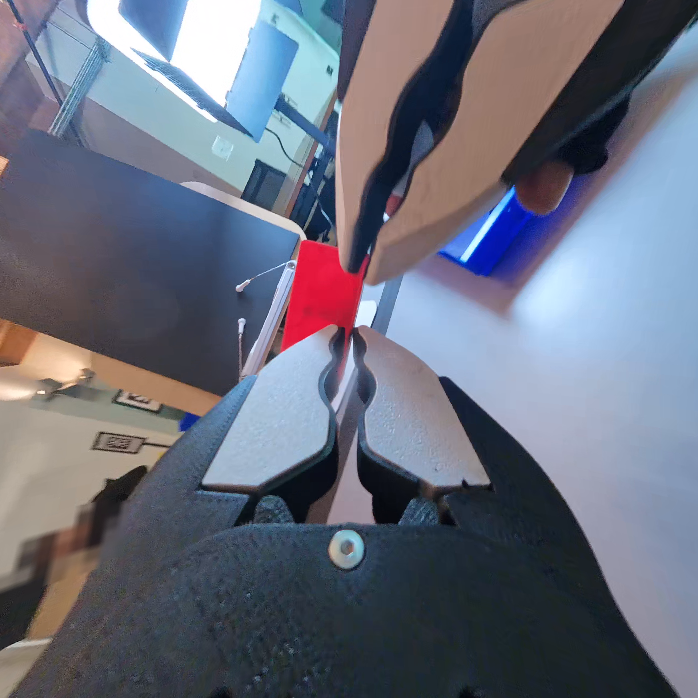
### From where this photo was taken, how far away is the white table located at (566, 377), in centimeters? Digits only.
23.5

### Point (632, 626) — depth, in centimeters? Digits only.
16.3

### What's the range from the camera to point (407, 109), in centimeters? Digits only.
9.3

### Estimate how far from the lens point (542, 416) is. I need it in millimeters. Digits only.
240

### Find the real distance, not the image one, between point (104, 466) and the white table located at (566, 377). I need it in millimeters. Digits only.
4900

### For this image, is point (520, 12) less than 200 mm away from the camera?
yes

